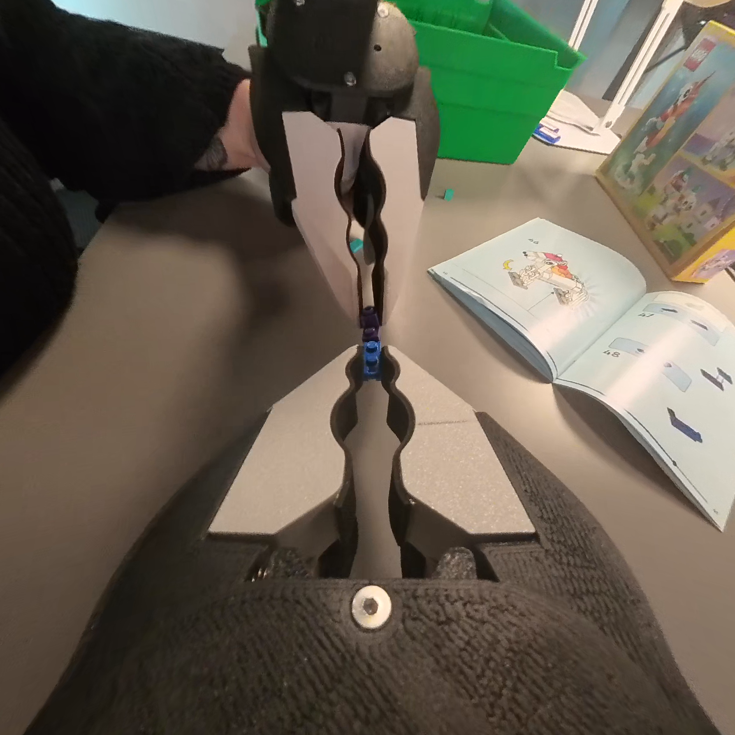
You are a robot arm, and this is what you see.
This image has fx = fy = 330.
Find out if pixel x=267, y=91 is farther than 0.3 meters from the camera
Write 1 for yes and 0 for no. 0
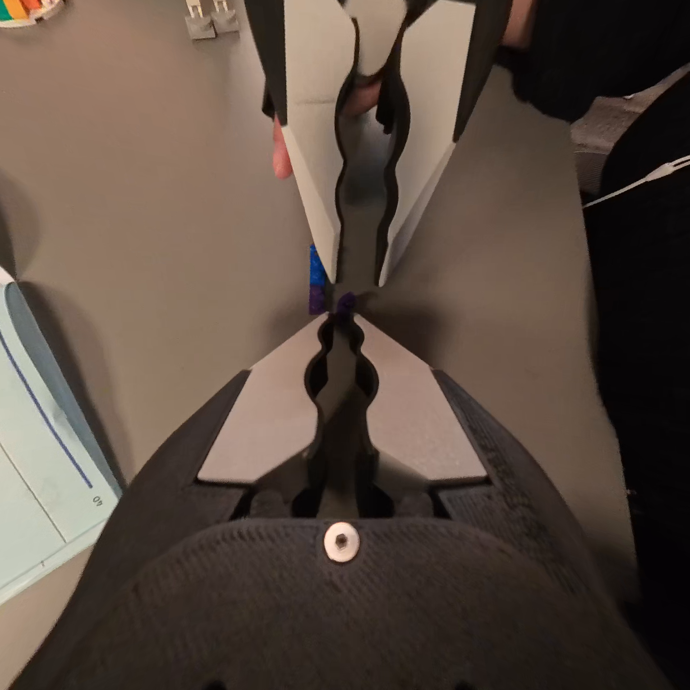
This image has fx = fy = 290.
Find out if pixel x=54, y=320 is farther than 0.057 meters from the camera
Write 1 for yes and 0 for no. 1
